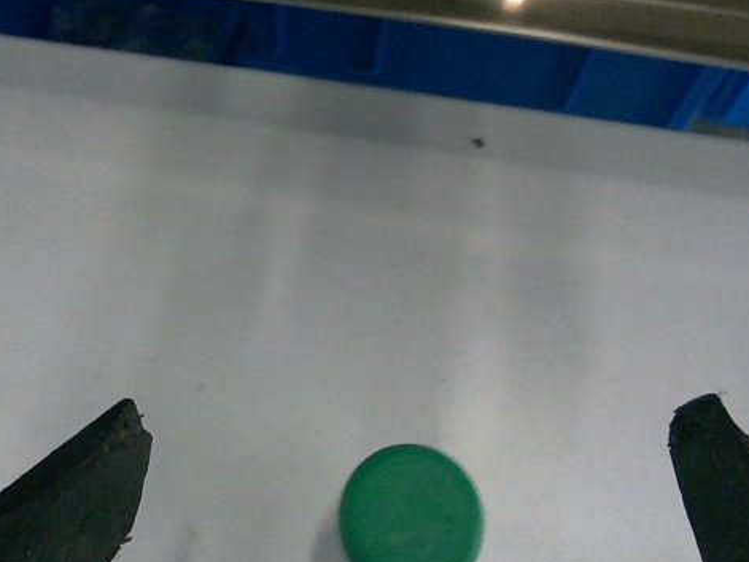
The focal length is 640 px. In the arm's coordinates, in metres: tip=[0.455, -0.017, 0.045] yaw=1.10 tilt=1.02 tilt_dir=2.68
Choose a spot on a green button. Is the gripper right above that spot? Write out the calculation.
Green button: pixel (412, 521)
Where the gripper would land: (393, 497)
Gap right in the image ≈ 0.005 m
Gap up in the image ≈ -0.005 m
Image right, in the arm's axes = (cos(yaw), sin(yaw)) = (cos(1.10), sin(1.10)) = (0.454, 0.891)
Image up, in the arm's axes = (-sin(yaw), cos(yaw)) = (-0.891, 0.454)
Move = gap right × image right + gap up × image up = 0.005 × (0.454, 0.891) + (-0.005) × (-0.891, 0.454) = (0.007, 0.002) m
Goal = tip + move = (0.455, -0.017) + (0.007, 0.002) = (0.462, -0.015) m
Length of the move = √(0.007² + 0.002²) = 0.007 m
Lined up (within 0.02 m)? 0.007 < 0.02, so yes
